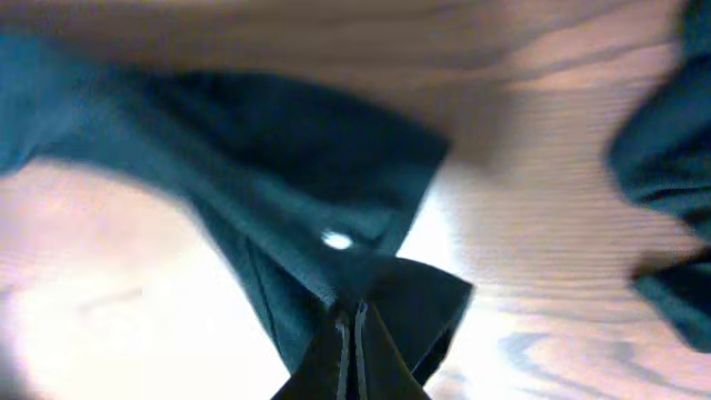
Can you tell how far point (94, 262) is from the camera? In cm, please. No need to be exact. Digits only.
36
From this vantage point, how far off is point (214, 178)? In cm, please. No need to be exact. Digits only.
29
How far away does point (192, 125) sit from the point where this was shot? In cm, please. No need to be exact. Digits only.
29
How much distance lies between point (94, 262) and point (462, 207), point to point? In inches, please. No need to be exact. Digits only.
14
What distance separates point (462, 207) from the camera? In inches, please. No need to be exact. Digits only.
10
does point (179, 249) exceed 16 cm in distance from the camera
yes
